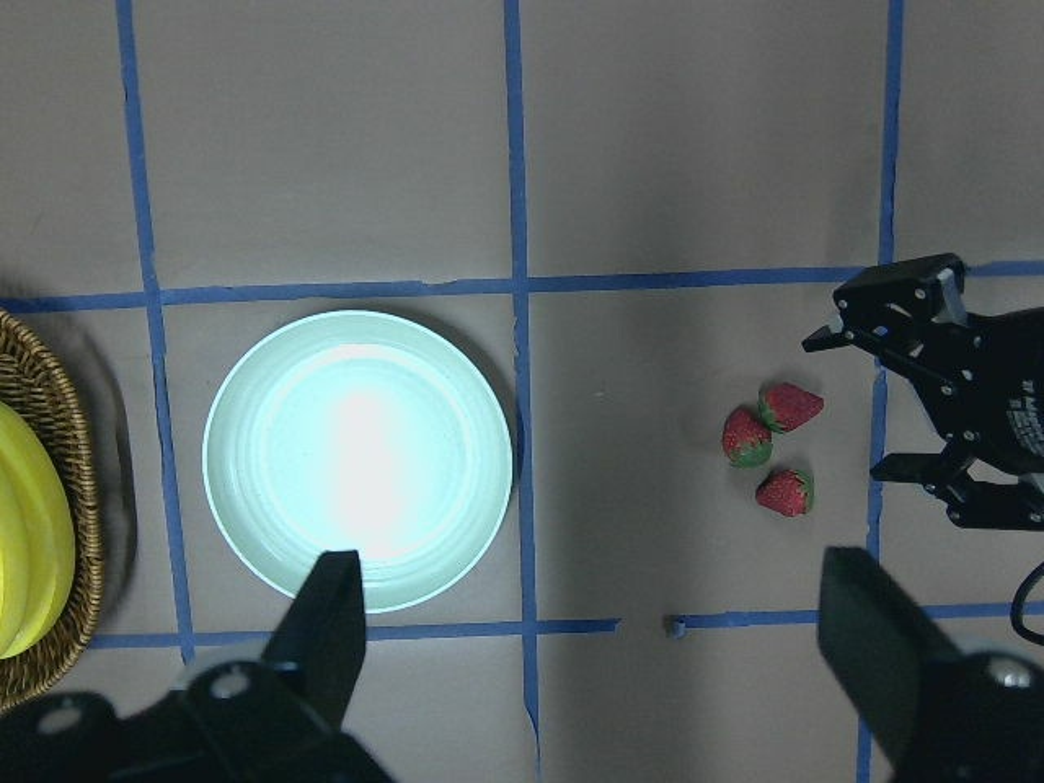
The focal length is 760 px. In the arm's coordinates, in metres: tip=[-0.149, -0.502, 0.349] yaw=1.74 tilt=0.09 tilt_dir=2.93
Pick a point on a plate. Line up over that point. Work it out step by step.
Plate: at (356, 433)
Going straight down, the gripper lands at: (546, 385)
Offset right in the image ≈ -0.125 m
Offset up in the image ≈ -0.029 m
Image right, in the arm's axes = (cos(yaw), sin(yaw)) = (cos(1.74), sin(1.74)) = (-0.168, 0.986)
Image up, in the arm's axes = (-sin(yaw), cos(yaw)) = (-0.986, -0.168)
Move = offset right · image right + offset up · image up = -0.125 · (-0.168, 0.986) + (-0.029) · (-0.986, -0.168) = (0.050, -0.118) m
New position = tip + move = (-0.149, -0.502) + (0.050, -0.118) = (-0.099, -0.620) m
Distance to move = √(0.050² + (-0.118)²) = 0.128 m
Lined up already (within 0.02 m)? 0.128 ≥ 0.02, so no
